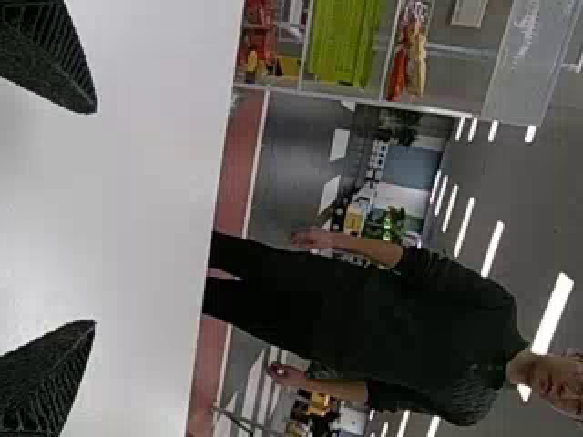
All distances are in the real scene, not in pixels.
> need distance pixel (x=203, y=28) to pixel (x=277, y=323)
Use a full sentence.
Measured point to point, pixel (x=203, y=28) and pixel (x=277, y=323) are 1052 mm apart.
> Range to pixel (x=88, y=394)? Use a full sentence.
The depth of pixel (x=88, y=394) is 331 mm.
> Compare pixel (x=175, y=59) with pixel (x=387, y=323): which one is closer to the camera? Use a full sentence.
Of pixel (x=175, y=59) and pixel (x=387, y=323), the shallower in depth is pixel (x=175, y=59).
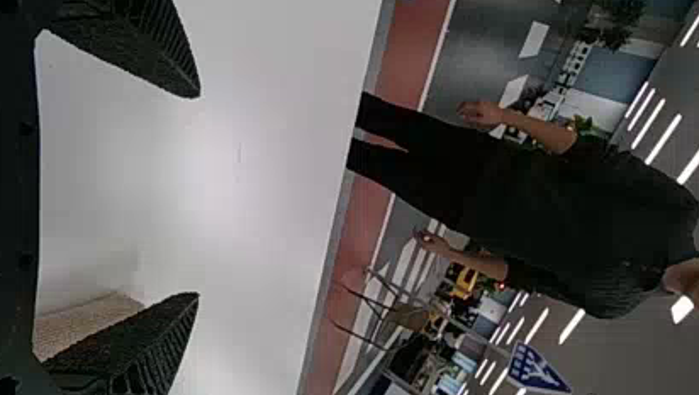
> need distance pixel (x=350, y=197) to pixel (x=586, y=11)
Use a full sentence.
Measured point to point, pixel (x=350, y=197) and pixel (x=586, y=11) are 6648 mm apart.
> Range to pixel (x=587, y=353)? Use a full sentence.
The depth of pixel (x=587, y=353) is 4786 mm.
> Compare pixel (x=350, y=197) with pixel (x=526, y=268): which one is closer to the camera? Use a full sentence.
Of pixel (x=350, y=197) and pixel (x=526, y=268), the shallower in depth is pixel (x=526, y=268).
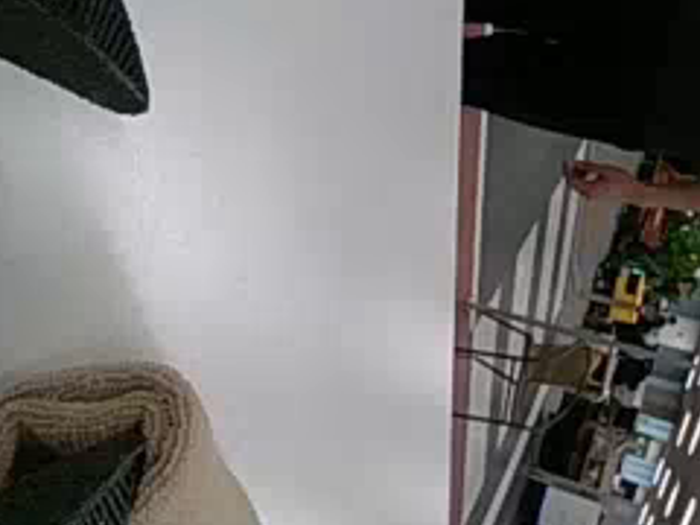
> need distance pixel (x=541, y=459) to pixel (x=71, y=118)
Use a full sentence.
Measured point to point, pixel (x=541, y=459) and pixel (x=71, y=118) are 8140 mm apart.
> Range to pixel (x=558, y=258)? Use a full sentence.
The depth of pixel (x=558, y=258) is 5723 mm.
> Compare pixel (x=179, y=42) with pixel (x=331, y=263): which one is closer to the camera? Use a full sentence.
Of pixel (x=179, y=42) and pixel (x=331, y=263), the shallower in depth is pixel (x=179, y=42).
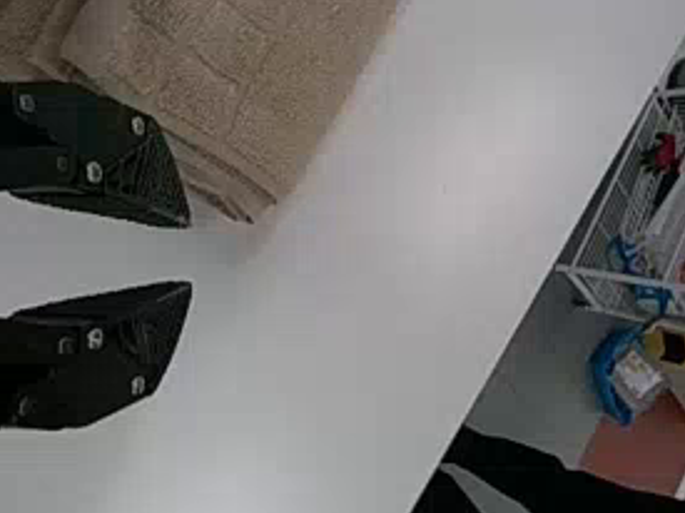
> need distance pixel (x=133, y=68) to pixel (x=609, y=205)
Use a full sentence.
Measured point to point, pixel (x=133, y=68) and pixel (x=609, y=205) are 1727 mm apart.
> Range to pixel (x=36, y=437)? Use a full sentence.
The depth of pixel (x=36, y=437) is 249 mm.
> Compare pixel (x=362, y=262) with pixel (x=609, y=205): which one is closer to the camera? Use a full sentence.
Of pixel (x=362, y=262) and pixel (x=609, y=205), the shallower in depth is pixel (x=362, y=262).
